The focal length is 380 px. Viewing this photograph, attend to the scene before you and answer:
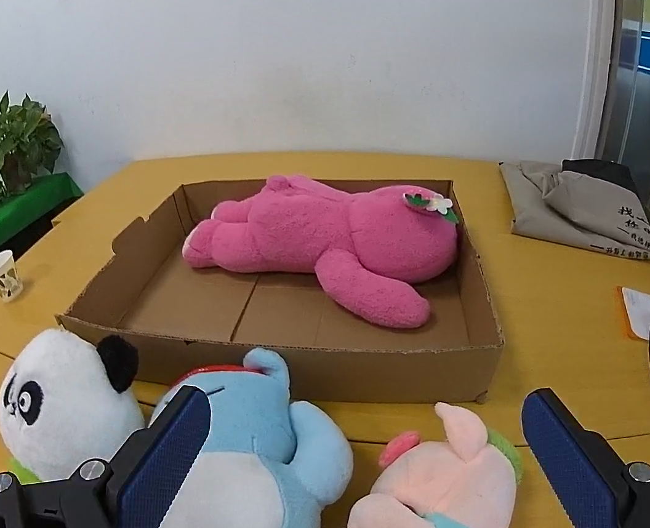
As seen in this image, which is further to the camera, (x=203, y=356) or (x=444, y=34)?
(x=444, y=34)

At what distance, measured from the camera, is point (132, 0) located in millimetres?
789

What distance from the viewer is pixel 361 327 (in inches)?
16.35

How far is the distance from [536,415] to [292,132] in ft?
3.205

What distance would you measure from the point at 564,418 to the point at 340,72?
3.066 feet

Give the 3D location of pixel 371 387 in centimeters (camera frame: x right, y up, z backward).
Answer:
(3.9, -10.8, -31.7)

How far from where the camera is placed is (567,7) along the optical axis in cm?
62.1

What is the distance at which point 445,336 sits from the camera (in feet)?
1.300

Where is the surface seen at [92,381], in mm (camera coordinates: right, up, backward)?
(-176, -84, -234)

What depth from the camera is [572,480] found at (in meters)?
0.066

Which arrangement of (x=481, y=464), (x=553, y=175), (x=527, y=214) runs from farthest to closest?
(x=553, y=175) → (x=527, y=214) → (x=481, y=464)

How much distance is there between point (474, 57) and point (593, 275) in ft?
1.968

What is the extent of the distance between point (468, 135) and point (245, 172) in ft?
1.853

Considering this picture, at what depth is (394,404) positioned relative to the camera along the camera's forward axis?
1.099ft

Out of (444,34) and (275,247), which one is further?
(444,34)

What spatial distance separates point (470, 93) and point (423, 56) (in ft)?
0.487

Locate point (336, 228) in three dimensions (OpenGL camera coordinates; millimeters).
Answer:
(13, 42, -444)

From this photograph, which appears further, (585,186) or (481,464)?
(585,186)

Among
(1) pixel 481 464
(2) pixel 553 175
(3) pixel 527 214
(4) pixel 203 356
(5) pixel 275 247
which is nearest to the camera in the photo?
(1) pixel 481 464

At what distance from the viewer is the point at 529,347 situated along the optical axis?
14.83 inches

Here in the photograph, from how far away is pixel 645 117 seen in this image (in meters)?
0.624

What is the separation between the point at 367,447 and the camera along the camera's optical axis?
0.986ft

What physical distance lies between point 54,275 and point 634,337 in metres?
0.918
